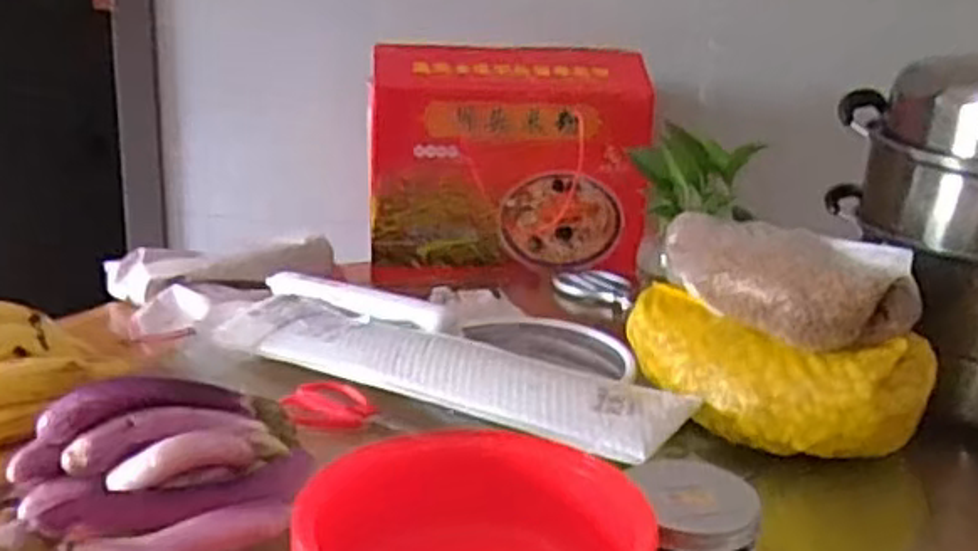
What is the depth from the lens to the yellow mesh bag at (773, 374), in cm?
85.0
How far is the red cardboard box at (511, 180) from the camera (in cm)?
135.3
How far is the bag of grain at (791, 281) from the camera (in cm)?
85.3
